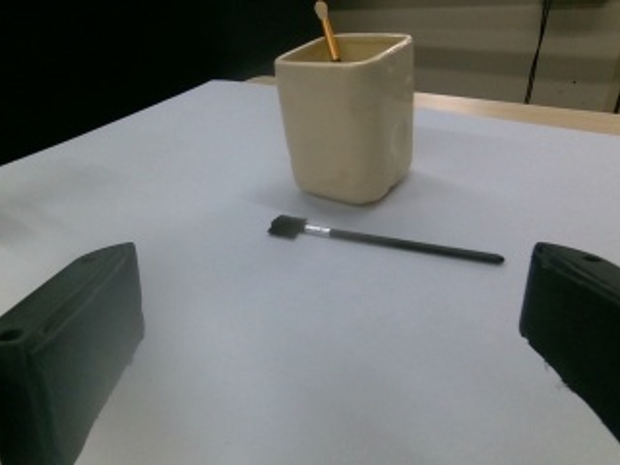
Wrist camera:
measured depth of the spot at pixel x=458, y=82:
1.514m
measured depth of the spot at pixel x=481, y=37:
1.394m
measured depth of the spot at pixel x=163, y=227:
0.345m
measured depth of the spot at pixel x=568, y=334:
0.083m
